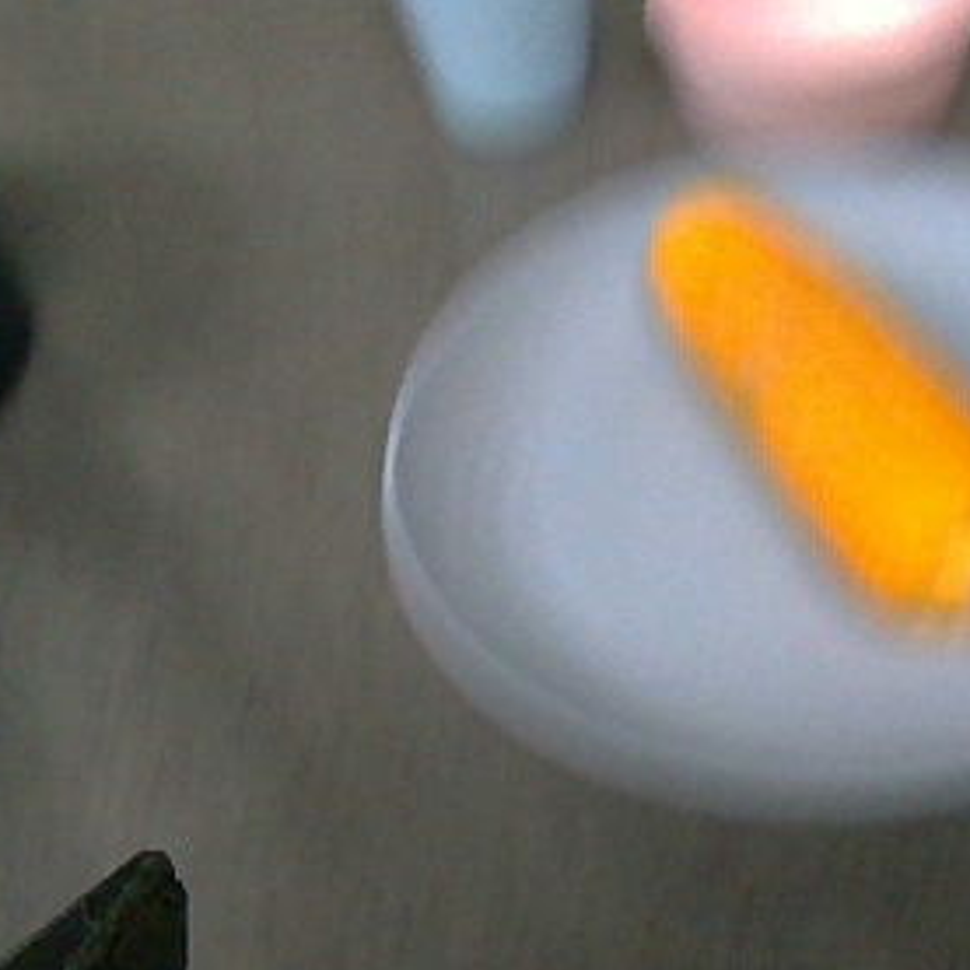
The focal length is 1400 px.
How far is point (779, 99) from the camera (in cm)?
46.1
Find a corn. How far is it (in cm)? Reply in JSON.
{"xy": [926, 495], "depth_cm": 31.0}
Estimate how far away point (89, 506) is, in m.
0.408
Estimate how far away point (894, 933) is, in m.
0.295
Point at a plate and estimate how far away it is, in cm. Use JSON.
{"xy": [607, 576], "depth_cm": 36.1}
